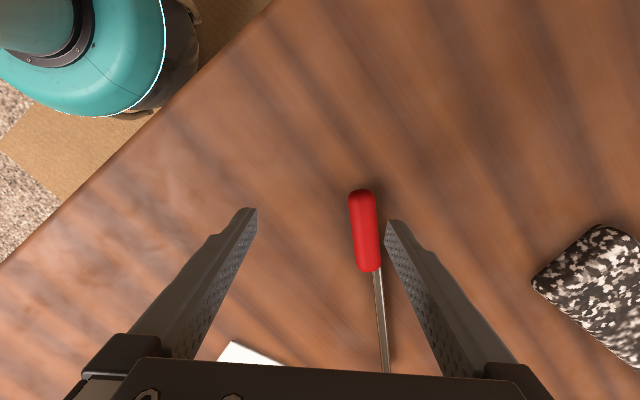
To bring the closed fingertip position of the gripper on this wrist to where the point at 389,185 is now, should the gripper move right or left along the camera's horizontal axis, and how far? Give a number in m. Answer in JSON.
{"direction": "right", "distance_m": 0.056}

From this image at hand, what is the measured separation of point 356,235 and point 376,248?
0.78 inches

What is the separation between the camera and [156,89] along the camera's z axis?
643 millimetres

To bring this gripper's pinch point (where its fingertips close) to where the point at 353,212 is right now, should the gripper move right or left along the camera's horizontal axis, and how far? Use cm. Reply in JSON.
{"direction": "right", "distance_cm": 2.5}

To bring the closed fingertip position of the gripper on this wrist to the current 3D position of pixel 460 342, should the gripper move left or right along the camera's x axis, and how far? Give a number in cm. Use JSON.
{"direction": "right", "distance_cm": 4.1}

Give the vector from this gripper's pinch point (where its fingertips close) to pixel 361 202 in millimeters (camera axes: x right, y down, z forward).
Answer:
(30, -14, 32)

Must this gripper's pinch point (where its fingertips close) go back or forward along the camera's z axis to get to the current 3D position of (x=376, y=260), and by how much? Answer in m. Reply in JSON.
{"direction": "forward", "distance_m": 0.049}

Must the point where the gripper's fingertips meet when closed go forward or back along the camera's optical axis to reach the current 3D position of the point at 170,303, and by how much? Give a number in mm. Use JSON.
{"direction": "back", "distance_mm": 84}

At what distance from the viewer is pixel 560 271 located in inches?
9.07

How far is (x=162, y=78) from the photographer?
631mm

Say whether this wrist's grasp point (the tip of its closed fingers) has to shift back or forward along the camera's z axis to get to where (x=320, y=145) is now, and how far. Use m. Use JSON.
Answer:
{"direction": "forward", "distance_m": 0.038}

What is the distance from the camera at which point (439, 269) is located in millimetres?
115

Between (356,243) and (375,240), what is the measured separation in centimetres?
1.5

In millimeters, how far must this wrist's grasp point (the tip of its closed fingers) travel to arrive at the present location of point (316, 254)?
76

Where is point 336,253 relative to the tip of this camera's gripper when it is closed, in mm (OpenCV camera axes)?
(14, 31, 69)

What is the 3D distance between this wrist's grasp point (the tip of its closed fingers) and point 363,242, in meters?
0.057

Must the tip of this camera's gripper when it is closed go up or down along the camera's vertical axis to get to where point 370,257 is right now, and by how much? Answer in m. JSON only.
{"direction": "down", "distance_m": 0.030}

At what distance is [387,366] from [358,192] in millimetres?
184

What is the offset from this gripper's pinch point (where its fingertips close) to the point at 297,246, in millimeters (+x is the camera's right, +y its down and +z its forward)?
(-21, 25, 66)

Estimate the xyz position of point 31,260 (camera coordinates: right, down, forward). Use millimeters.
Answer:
(-250, 52, 230)
